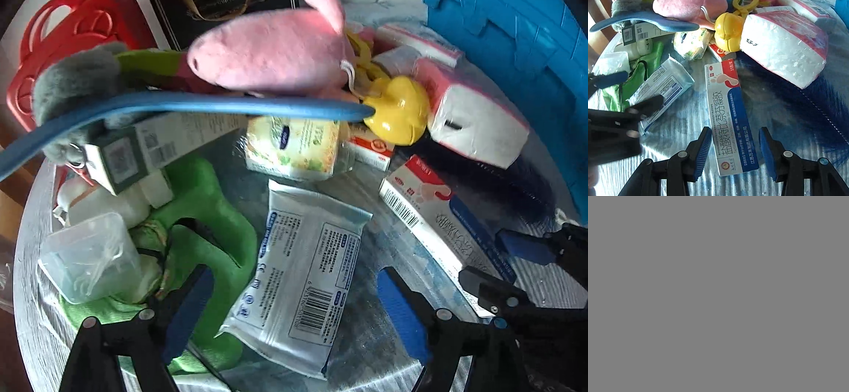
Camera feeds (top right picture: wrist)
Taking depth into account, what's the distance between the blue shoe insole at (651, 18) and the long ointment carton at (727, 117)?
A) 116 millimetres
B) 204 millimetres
B
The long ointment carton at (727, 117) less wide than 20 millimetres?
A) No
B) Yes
A
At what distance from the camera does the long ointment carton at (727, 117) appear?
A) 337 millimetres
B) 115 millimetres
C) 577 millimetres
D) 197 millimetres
B
